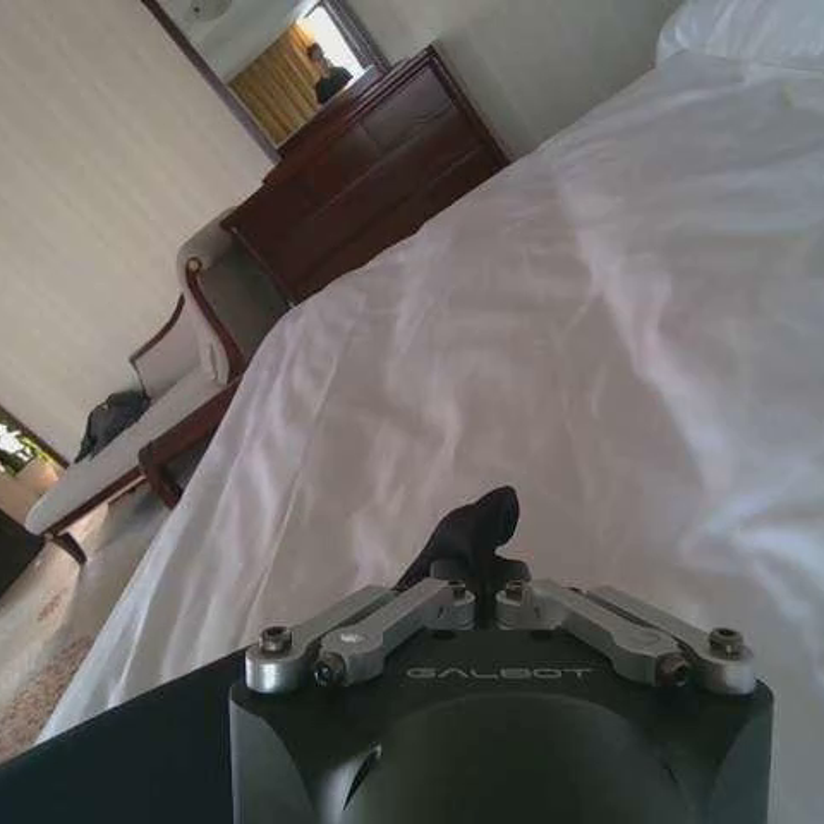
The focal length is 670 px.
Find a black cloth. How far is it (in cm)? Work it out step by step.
Location: (126, 407)
Opposite edges: (81, 443), (140, 393)
Apparent span = √((140 − 81)² + (443 − 393)²) = 77 px
True span ≈ 43.3 cm
Distance from the camera = focal length × true span ÷ apparent span = 670 × 43.3 ÷ 77 = 376.8 cm
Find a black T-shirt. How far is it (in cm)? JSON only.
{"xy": [327, 86], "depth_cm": 303.2}
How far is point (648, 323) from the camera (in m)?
0.544
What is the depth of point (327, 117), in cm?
298.2
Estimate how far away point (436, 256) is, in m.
1.107
